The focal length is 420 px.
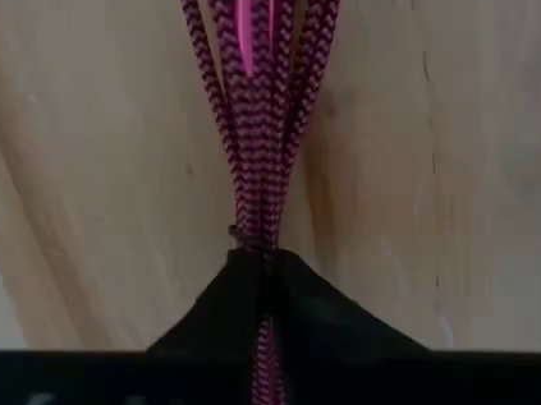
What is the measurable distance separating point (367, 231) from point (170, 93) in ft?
0.21

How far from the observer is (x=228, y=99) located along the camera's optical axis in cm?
9.4

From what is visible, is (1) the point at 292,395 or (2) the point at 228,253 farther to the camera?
(2) the point at 228,253

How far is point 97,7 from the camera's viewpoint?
9.7cm

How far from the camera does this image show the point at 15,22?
97 mm

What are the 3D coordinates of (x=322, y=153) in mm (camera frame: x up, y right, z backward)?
(13, 13, -110)

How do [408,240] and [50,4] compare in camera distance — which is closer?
[50,4]

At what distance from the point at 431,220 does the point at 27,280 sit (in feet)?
0.38

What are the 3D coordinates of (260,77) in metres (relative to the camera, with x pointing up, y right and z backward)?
(0.027, -0.002, -0.091)

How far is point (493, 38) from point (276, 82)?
5.6cm

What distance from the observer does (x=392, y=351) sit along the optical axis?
0.06 meters

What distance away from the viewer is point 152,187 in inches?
4.33

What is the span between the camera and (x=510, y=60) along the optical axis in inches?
4.25

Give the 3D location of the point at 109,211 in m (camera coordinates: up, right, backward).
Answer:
(-0.002, -0.045, -0.111)

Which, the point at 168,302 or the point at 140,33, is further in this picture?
the point at 168,302

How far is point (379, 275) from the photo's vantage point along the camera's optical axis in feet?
0.40

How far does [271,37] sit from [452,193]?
6.4 cm

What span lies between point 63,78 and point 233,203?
5.5 centimetres

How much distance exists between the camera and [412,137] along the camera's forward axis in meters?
0.11

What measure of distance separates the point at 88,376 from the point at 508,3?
11.9cm

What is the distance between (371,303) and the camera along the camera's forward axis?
12.4cm
